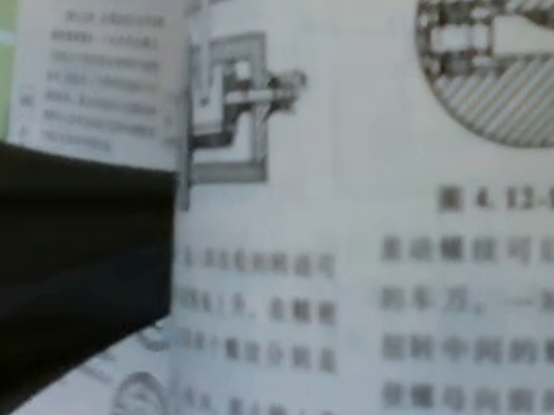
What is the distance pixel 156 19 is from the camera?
0.266 metres

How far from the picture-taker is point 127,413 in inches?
10.16

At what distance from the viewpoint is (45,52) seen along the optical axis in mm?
314

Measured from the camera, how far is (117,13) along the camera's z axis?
0.923ft

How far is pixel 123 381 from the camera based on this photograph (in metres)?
0.261

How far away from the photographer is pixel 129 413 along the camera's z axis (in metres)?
0.257

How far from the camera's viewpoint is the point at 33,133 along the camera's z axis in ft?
1.037

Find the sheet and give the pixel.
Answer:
(548,234)
